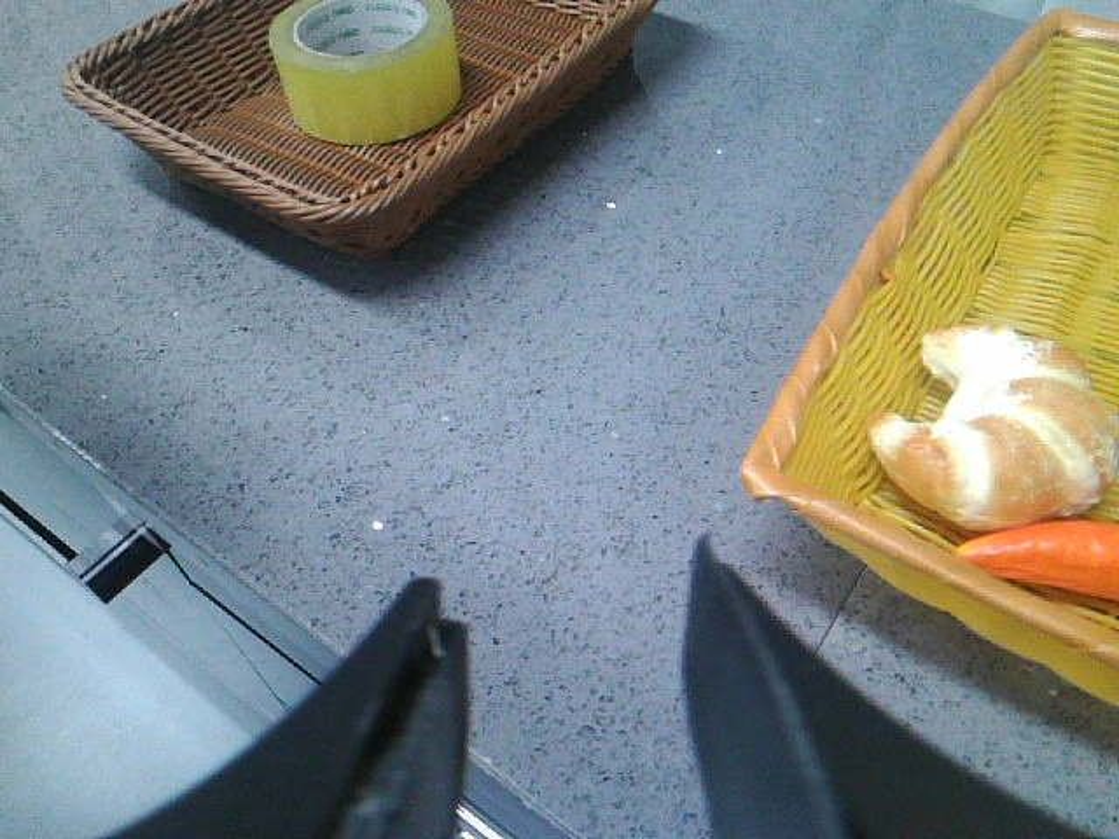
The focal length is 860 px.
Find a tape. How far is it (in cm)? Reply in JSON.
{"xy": [368, 69], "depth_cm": 49.0}
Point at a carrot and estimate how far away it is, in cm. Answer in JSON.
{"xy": [1070, 554], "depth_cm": 30.3}
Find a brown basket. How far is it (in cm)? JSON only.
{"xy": [187, 83], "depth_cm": 54.6}
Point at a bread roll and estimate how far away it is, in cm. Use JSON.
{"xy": [1020, 450], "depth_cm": 31.1}
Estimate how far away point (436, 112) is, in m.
0.533
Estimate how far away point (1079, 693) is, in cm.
31.3
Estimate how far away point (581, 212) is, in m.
0.501
